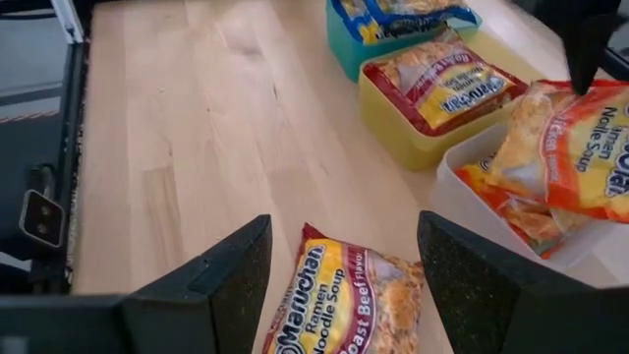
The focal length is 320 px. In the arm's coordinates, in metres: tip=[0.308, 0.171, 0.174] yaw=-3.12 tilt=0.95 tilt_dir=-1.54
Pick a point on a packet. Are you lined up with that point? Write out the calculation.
Packet: pixel (348, 311)
Spot straight below the gripper: (331, 318)
Gap right in the picture ≈ 0.013 m
Gap up in the picture ≈ 0.006 m
Picture right, in the arm's axes = (cos(yaw), sin(yaw)) = (cos(-3.12), sin(-3.12)) = (-1.000, -0.022)
Picture up, in the arm's axes = (-sin(yaw), cos(yaw)) = (0.022, -1.000)
Move = gap right × picture right + gap up × picture up = 0.013 × (-1.000, -0.022) + 0.006 × (0.022, -1.000) = (-0.013, -0.006) m
New position = tip + move = (0.308, 0.171) + (-0.013, -0.006) = (0.295, 0.165) m
Length of the move = √((-0.013)² + (-0.006)²) = 0.014 m
Lined up (within 0.02 m)? 0.014 < 0.02, so yes
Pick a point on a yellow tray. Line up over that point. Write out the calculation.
Yellow tray: pixel (416, 148)
Spot straight below the gripper: (331, 318)
Gap right in the picture ≈ 0.088 m
Gap up in the picture ≈ 0.154 m
Picture right, in the arm's axes = (cos(yaw), sin(yaw)) = (cos(-3.12), sin(-3.12)) = (-1.000, -0.022)
Picture up, in the arm's axes = (-sin(yaw), cos(yaw)) = (0.022, -1.000)
Move = gap right × picture right + gap up × picture up = 0.088 × (-1.000, -0.022) + 0.154 × (0.022, -1.000) = (-0.085, -0.156) m
New position = tip + move = (0.308, 0.171) + (-0.085, -0.156) = (0.223, 0.015) m
Length of the move = √((-0.085)² + (-0.156)²) = 0.178 m
Lined up already (within 0.02 m)? 0.178 ≥ 0.02, so no
